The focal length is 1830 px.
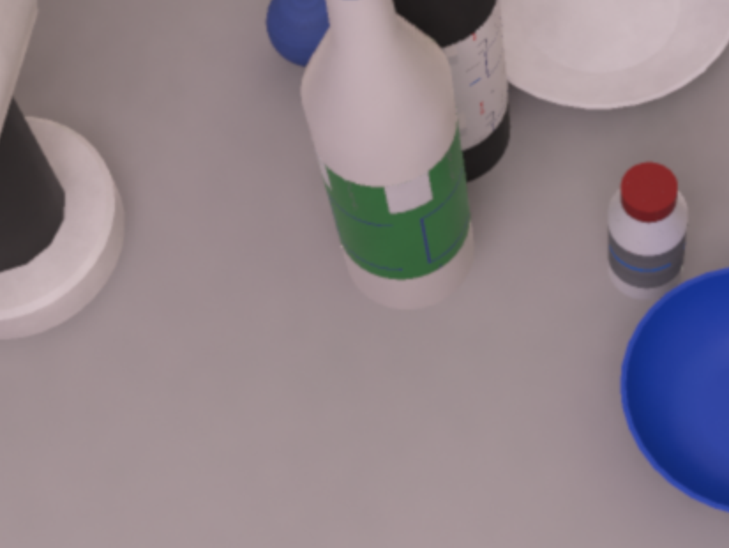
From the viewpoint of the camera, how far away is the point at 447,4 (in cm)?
93.0

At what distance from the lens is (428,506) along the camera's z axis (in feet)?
3.321

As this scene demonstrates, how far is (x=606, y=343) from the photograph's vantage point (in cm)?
104.2

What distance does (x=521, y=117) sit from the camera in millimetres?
1112

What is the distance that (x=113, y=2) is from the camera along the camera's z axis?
1184mm

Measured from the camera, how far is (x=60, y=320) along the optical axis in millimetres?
1080

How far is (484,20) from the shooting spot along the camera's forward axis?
96.4 centimetres
